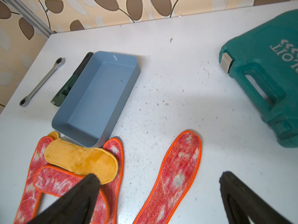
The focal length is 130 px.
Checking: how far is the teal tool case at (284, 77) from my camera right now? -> approx. 21.4 cm
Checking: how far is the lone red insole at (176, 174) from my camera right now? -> approx. 26.1 cm
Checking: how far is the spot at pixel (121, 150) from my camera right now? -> approx. 32.7 cm
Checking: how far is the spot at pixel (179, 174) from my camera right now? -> approx. 25.9 cm
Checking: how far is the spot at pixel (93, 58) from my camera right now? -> approx. 44.7 cm
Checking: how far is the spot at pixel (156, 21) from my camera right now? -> approx. 47.5 cm
